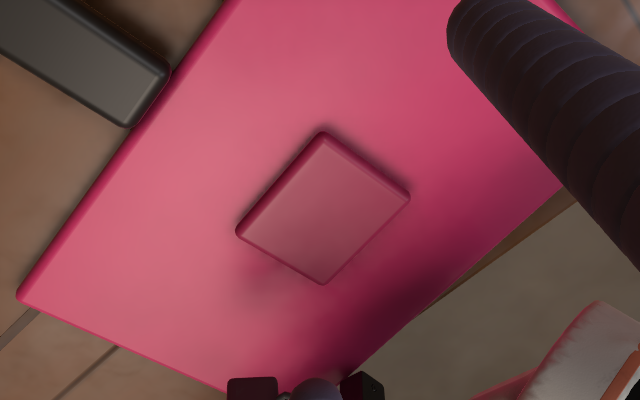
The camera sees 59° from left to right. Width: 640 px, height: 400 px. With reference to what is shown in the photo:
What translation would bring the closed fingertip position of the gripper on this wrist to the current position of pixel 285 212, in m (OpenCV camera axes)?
(0.000, 0.003, 0.132)

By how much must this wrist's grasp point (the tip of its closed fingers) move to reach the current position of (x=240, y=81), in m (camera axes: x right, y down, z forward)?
(-0.018, -0.054, 0.105)

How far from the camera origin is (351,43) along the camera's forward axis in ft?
0.79

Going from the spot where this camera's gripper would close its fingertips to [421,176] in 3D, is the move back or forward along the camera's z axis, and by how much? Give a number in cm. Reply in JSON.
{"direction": "forward", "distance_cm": 14.0}

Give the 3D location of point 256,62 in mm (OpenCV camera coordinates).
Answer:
(-27, -58, 241)

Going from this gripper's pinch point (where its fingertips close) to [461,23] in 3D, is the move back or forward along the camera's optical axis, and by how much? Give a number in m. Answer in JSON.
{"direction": "back", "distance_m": 0.034}

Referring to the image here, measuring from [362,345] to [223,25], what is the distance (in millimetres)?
200

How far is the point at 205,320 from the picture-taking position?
1.029ft

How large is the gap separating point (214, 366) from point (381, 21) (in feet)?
0.71

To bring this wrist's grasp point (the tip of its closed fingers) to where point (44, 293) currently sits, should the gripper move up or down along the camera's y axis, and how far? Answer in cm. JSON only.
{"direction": "down", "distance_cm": 4.6}

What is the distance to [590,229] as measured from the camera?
1.295 feet

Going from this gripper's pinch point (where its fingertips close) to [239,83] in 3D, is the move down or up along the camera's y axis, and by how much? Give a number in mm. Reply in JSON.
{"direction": "up", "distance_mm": 53}

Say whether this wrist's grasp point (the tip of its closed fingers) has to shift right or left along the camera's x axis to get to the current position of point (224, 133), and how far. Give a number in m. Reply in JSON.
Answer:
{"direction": "left", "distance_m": 0.027}

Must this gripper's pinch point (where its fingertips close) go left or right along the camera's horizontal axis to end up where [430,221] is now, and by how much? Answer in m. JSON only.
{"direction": "right", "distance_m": 0.073}

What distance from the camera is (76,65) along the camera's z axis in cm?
22.5

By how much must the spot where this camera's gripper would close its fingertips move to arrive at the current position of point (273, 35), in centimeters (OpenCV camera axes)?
(-0.3, -7.1, 9.6)

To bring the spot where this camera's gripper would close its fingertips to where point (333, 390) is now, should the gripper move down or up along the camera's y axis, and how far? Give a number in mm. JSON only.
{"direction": "down", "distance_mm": 53}

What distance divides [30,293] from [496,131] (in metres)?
0.25

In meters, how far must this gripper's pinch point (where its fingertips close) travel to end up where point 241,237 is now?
0.14

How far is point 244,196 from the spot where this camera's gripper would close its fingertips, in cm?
13.7
